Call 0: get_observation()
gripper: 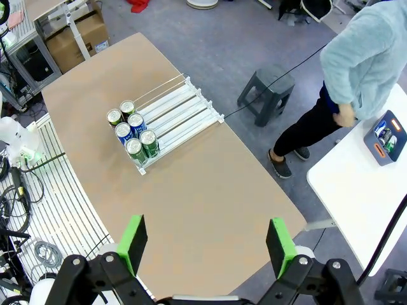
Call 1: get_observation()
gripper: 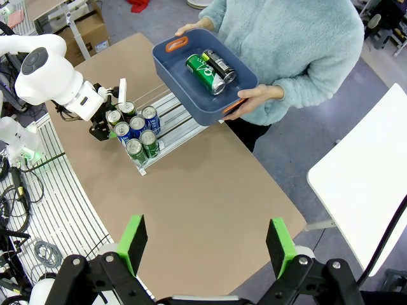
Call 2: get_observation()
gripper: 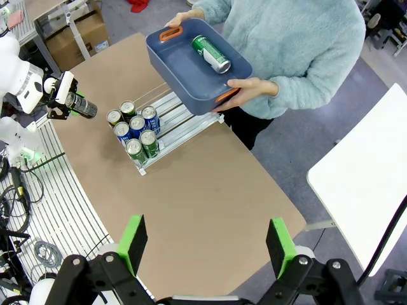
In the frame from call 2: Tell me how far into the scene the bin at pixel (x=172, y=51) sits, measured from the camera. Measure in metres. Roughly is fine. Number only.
0.7
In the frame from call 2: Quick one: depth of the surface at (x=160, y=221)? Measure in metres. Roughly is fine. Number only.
0.8
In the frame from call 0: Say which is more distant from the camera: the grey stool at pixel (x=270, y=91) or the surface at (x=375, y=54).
grey stool at pixel (x=270, y=91)
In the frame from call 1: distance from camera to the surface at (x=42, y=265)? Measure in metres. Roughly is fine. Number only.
0.8
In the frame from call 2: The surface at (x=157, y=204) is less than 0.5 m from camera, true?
Nope
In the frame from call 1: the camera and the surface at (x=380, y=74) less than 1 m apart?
Nope
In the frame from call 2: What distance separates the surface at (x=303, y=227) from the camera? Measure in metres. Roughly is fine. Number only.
0.8
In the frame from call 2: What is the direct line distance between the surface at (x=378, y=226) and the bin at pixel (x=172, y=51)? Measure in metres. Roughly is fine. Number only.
1.1
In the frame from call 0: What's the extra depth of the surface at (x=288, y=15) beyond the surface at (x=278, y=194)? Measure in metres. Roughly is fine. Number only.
1.7
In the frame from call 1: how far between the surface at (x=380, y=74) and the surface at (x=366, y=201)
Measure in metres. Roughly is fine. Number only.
2.7
